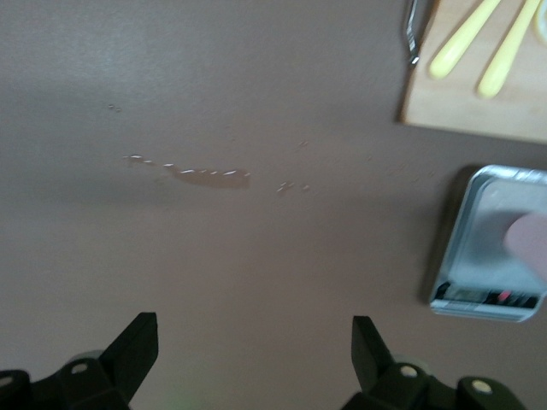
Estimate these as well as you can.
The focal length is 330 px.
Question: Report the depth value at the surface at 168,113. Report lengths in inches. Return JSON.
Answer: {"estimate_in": 14.9}

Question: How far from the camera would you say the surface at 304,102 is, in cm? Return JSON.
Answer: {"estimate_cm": 37.3}

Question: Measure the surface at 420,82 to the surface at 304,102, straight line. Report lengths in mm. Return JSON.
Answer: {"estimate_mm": 125}

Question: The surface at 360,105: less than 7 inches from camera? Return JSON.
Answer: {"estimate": false}

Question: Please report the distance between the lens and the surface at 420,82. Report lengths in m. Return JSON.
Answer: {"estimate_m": 0.350}

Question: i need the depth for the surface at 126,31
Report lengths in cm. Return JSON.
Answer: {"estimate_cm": 34.8}

